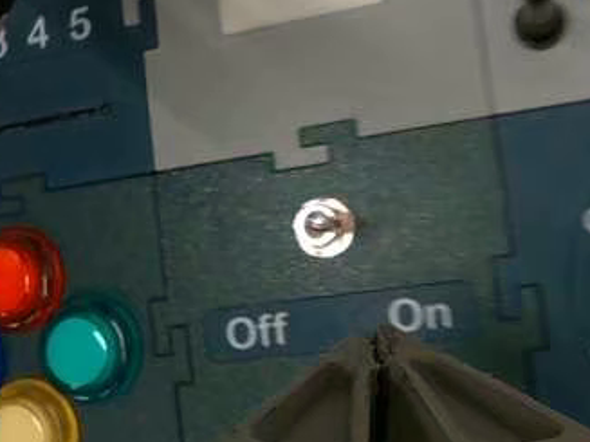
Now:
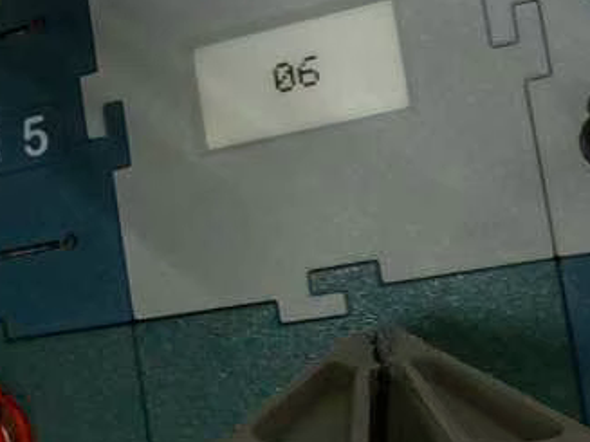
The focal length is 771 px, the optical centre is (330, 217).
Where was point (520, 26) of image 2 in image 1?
out of view
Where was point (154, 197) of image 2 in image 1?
[176, 72]
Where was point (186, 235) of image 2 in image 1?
[202, 102]
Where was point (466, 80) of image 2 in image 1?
out of view
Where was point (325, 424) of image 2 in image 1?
on the gripper
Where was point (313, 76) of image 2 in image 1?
out of view
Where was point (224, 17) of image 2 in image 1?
out of view
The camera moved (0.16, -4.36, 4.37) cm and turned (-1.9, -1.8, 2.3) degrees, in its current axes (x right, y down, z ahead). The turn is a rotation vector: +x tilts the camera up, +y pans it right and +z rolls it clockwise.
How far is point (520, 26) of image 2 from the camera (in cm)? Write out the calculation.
Same point in image 1: out of view, so can't triangulate
Depth by eye ≈ 16.0 cm
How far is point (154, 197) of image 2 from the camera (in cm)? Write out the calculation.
Same point in image 1: (176, 72)
Lens distortion: small
Without the rotation = (176, 72) rotated by (1.9, 1.8, -2.3) degrees = (194, 52)
Disparity in y = 52 - 197 = -145 px
Pixels from centre = 52 - 217 = -165 px
Depth = (focal length · move down - pixels from centre · move ahead) / disparity = (771 · (-4.36) - (-165) · 4.37) / (-145) = (-3361.56 - (-721.05)) / (-145) = -2640.51 / (-145) = 18.2 cm
